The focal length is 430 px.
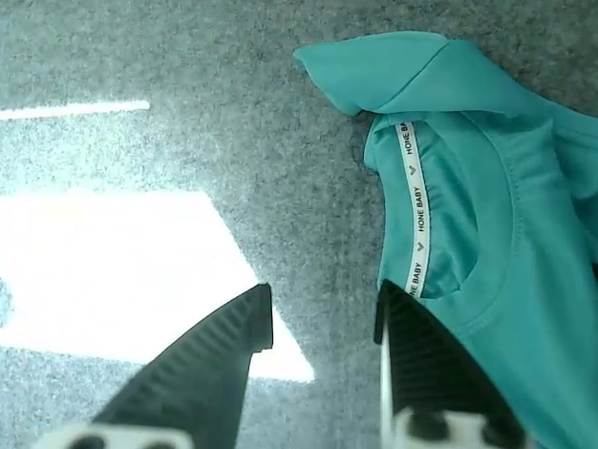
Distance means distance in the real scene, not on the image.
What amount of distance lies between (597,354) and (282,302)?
17.5 cm

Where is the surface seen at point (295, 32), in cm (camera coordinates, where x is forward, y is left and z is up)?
(31.3, 0.2, 13.8)

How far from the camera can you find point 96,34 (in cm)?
35.7

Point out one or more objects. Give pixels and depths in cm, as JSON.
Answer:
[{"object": "white neck tape", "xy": [420, 214], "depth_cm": 26.1}]

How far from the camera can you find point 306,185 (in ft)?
0.968

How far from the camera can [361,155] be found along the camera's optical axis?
28.8cm

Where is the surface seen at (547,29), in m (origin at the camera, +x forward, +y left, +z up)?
(0.271, -0.156, 0.122)

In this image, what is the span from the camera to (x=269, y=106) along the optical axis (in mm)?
310

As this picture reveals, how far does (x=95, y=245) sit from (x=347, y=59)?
9.03 inches

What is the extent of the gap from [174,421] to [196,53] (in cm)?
30.7

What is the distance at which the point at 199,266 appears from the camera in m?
0.308

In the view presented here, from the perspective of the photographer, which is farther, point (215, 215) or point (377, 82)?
point (215, 215)

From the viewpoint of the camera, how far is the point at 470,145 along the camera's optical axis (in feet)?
0.811

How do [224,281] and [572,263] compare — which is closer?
[572,263]

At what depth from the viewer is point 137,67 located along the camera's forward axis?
0.342 meters

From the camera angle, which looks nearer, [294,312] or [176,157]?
[294,312]

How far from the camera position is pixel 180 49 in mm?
335

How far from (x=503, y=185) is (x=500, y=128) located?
0.032 m
